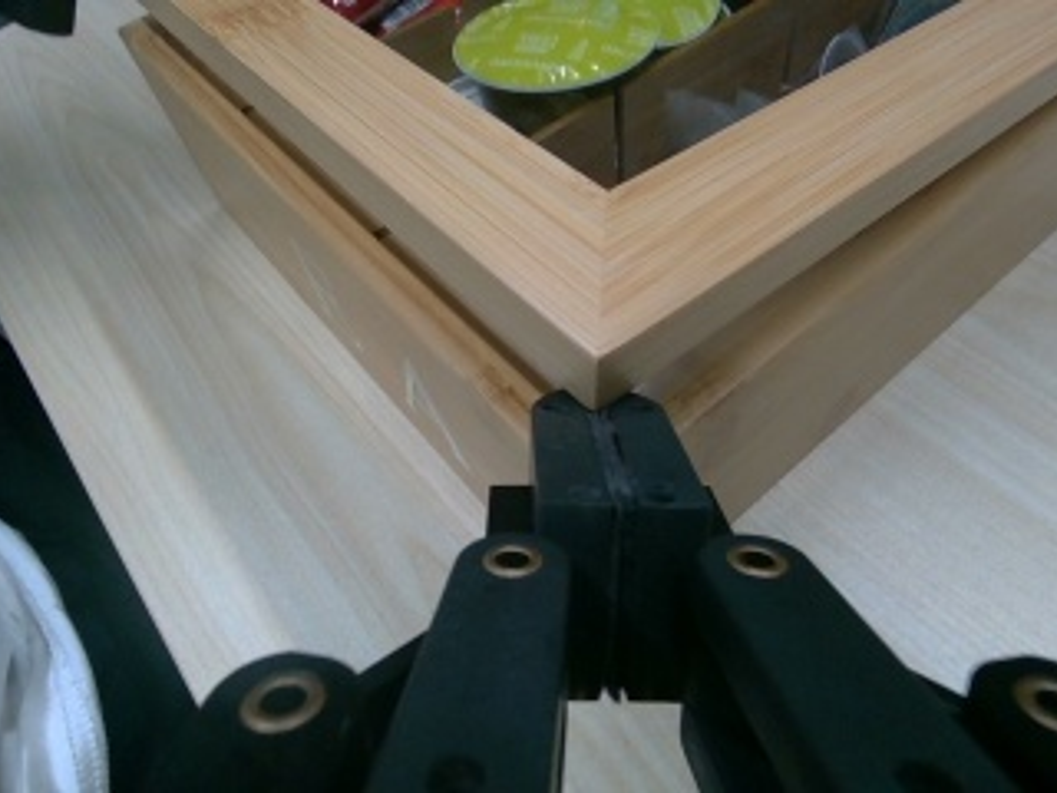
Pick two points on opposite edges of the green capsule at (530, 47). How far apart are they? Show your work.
Real size ≈ 5.2 cm
Edge pixels: (454, 47), (655, 47)
Apparent size = 655 - 454 = 201 px
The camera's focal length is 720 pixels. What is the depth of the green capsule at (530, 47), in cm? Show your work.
Distance from the camera = focal length × real size / apparent size = 720 × 5.2 / 201 = 18.6 cm
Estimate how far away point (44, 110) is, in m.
0.35
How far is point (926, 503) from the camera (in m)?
0.19
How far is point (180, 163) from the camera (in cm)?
30.9
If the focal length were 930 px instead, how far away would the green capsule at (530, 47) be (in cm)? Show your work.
Distance from the camera = focal length × real size / apparent size = 930 × 5.2 / 201 = 24.1 cm
